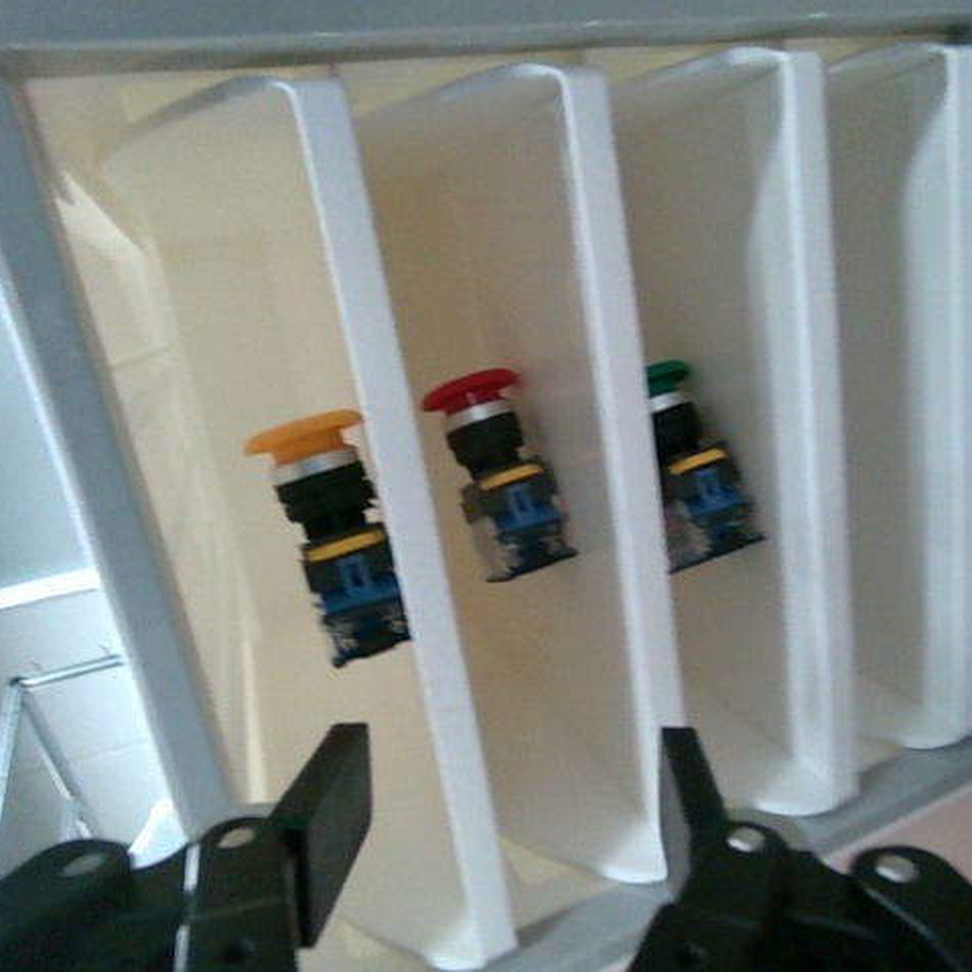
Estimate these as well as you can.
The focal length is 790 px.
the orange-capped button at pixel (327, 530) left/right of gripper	left
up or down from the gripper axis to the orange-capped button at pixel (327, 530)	up
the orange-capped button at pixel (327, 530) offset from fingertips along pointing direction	0.088 m
